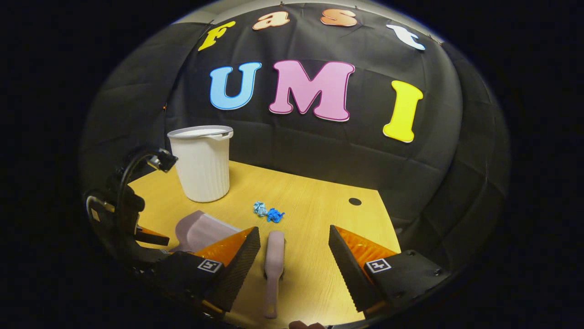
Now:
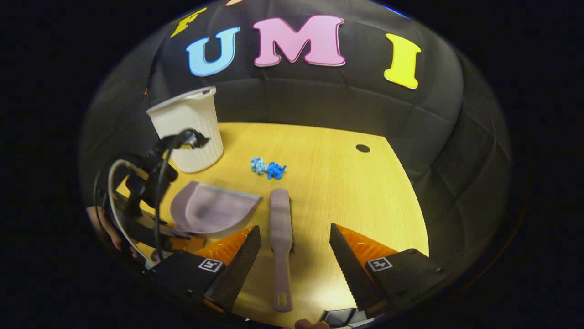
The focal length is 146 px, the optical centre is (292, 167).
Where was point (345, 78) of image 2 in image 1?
[346, 134]
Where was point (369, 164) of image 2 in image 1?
[359, 216]
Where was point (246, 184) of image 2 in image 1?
[247, 223]
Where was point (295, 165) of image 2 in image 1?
[293, 212]
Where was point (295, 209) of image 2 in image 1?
[288, 247]
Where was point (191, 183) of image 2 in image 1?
[196, 212]
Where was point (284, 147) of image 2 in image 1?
[284, 195]
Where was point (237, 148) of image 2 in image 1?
[241, 189]
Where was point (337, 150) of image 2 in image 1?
[332, 202]
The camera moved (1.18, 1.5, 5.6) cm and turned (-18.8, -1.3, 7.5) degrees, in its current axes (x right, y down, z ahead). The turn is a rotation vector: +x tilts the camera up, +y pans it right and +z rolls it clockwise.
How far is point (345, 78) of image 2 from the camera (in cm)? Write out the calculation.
In image 1: (346, 134)
Lens distortion: too large to triangulate
Estimated depth ≈ 38.5 cm
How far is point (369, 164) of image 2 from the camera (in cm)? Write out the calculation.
In image 1: (359, 216)
Lens distortion: too large to triangulate
Estimated depth ≈ 38.3 cm
